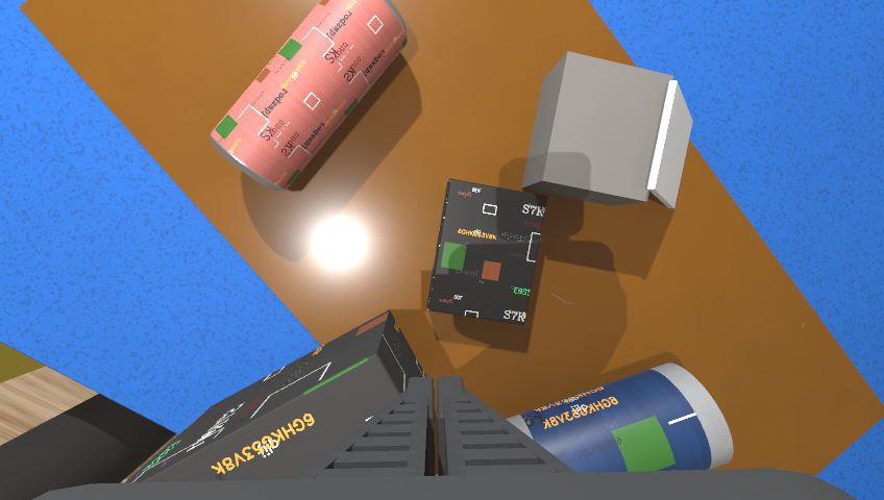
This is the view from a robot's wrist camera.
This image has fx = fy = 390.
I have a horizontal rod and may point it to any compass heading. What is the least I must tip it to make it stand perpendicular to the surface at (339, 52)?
70°

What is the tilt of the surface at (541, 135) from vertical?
0°

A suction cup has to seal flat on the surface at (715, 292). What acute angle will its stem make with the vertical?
0°

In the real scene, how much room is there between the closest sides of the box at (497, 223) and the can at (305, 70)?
7.8 cm

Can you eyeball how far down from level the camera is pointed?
85°

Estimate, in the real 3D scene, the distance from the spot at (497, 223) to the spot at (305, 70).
15.0 cm

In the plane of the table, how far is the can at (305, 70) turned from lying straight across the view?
50°

